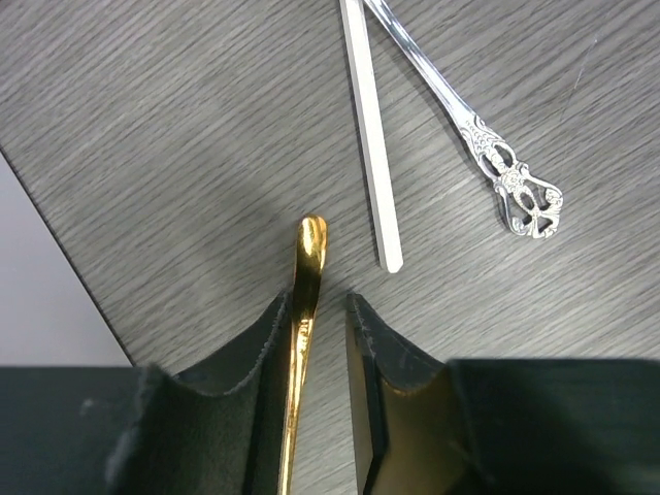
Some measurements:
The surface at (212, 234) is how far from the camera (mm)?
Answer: 146 millimeters.
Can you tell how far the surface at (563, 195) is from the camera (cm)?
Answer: 14.3 centimeters.
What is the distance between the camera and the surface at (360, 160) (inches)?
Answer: 5.5 inches.
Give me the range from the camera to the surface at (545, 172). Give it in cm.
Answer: 14.1 centimeters.
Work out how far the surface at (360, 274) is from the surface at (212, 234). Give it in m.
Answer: 0.056 meters.
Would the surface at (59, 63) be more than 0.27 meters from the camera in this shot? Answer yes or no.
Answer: No.
